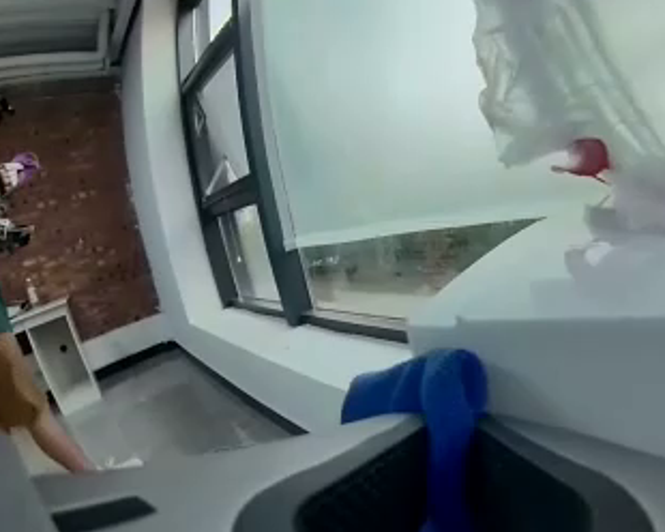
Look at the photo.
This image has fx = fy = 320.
Operator: Pixel x=496, y=97 vs pixel x=447, y=252: is the first one farther from the camera? Return a boolean.
Robot: false
Operator: Along the optical axis, what's the offset from pixel x=442, y=91 to pixel x=176, y=421, in meters?
Robot: 1.157
Operator: Please report the distance between the lens and pixel x=331, y=460. I need it in meters.
Robot: 0.078
Operator: Between pixel x=442, y=91 and pixel x=496, y=97, how far is it, in meters?
Robot: 0.775
Operator: Work out how far pixel x=357, y=449 is from the camera's viewpoint. I need it in meters.
Robot: 0.083
Operator: How far does pixel x=402, y=241 lie from the point of view of this shot, in meters?
Robot: 1.148
Operator: Not the pixel distance, the real one: how far is pixel x=331, y=460 from pixel x=447, y=252, in meters?
Robot: 1.006
